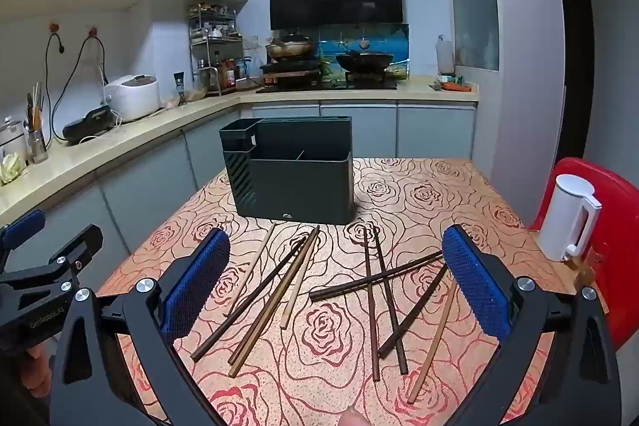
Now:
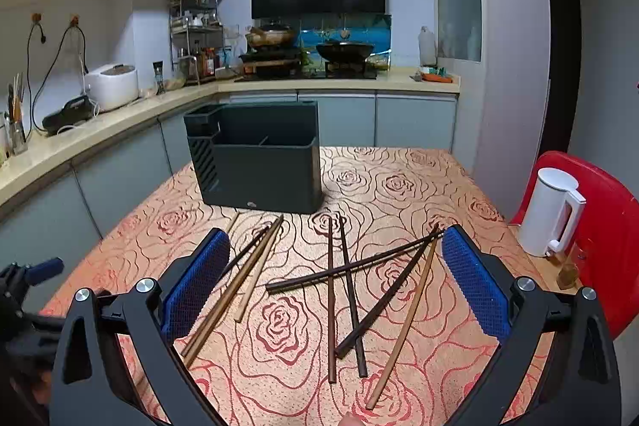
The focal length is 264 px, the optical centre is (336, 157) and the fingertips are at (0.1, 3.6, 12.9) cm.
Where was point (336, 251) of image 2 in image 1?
[373, 259]
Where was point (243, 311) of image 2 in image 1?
[288, 318]
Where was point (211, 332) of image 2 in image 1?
[257, 340]
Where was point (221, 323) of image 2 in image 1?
[267, 330]
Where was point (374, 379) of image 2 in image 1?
[414, 376]
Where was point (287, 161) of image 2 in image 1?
[322, 175]
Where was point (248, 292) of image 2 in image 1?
[291, 300]
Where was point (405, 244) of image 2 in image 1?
[436, 251]
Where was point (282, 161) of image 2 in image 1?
[318, 175]
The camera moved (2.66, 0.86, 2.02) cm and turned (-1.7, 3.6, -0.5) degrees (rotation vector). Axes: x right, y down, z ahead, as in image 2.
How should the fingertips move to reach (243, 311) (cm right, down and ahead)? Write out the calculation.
In image 1: (288, 318)
Lens distortion: too large to triangulate
Depth by eye ≈ 22.9 cm
Right of the camera ≈ -9.7 cm
Down from the camera ≈ 16.1 cm
Offset = (right, down, depth) − fingertips = (-9.7, 16.1, 22.9) − (0.1, 3.6, 12.9) = (-9.8, 12.5, 10.0) cm
Is that point where the fingertips would close? no
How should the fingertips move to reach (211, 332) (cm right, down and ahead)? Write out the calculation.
In image 1: (257, 340)
Lens distortion: too large to triangulate
Depth by eye ≈ 19.9 cm
Right of the camera ≈ -12.5 cm
Down from the camera ≈ 17.7 cm
Offset = (right, down, depth) − fingertips = (-12.5, 17.7, 19.9) − (0.1, 3.6, 12.9) = (-12.6, 14.1, 7.0) cm
Is that point where the fingertips would close? no
